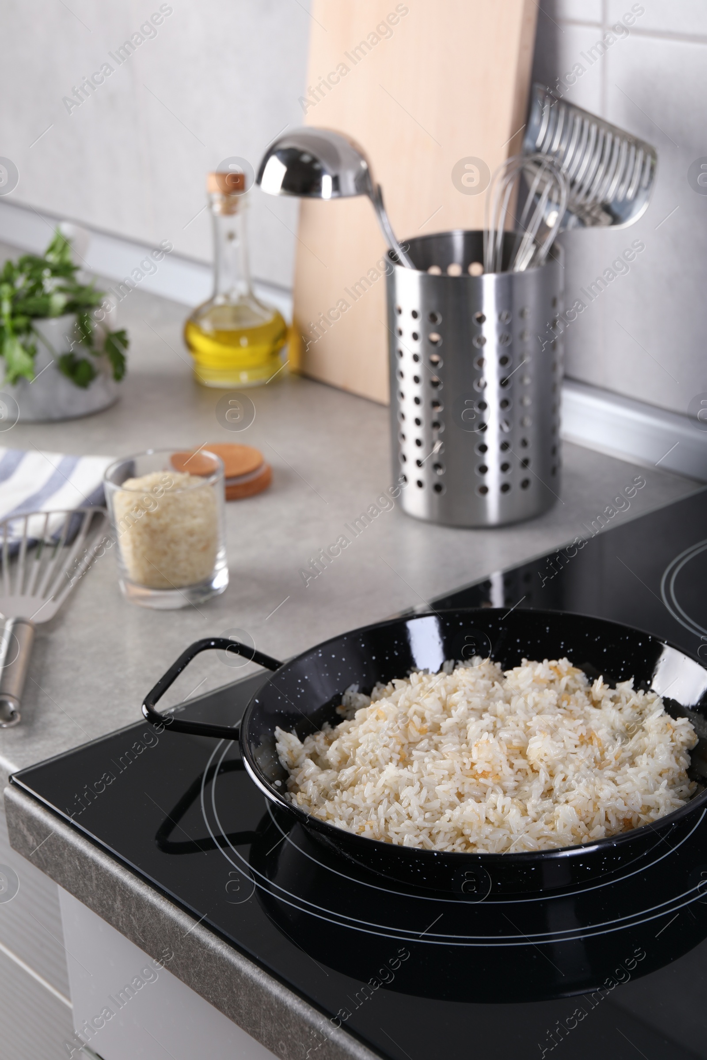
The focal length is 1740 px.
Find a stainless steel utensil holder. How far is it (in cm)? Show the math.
Pixel: (474, 384)
Edge pixels: (463, 231), (482, 526)
Size in pixels = √((482 − 463)² + (526 − 231)²) = 296 px
Real size ≈ 19.5 cm
Depth = focal length × real size ÷ size in pixels = 1740 × 19.5 ÷ 296 = 114.6 cm
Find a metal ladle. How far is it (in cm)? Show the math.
Pixel: (324, 173)
Edge pixels: (271, 143), (413, 264)
Size in pixels = √((413 − 271)² + (264 − 143)²) = 187 px
Real size ≈ 12.0 cm
Depth = focal length × real size ÷ size in pixels = 1740 × 12.0 ÷ 187 = 111.7 cm
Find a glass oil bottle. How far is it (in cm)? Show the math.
Pixel: (233, 304)
Edge pixels: (225, 173), (237, 387)
Size in pixels = √((237 − 225)² + (387 − 173)²) = 214 px
Real size ≈ 17.6 cm
Depth = focal length × real size ÷ size in pixels = 1740 × 17.6 ÷ 214 = 143.1 cm
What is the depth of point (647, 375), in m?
1.255
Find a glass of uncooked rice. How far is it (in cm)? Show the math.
Pixel: (168, 526)
Edge pixels: (161, 449), (176, 607)
Size in pixels = √((176 − 161)² + (607 − 449)²) = 159 px
Real size ≈ 10.0 cm
Depth = focal length × real size ÷ size in pixels = 1740 × 10.0 ÷ 159 = 109.4 cm
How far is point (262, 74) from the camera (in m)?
1.495
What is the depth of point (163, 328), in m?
1.597
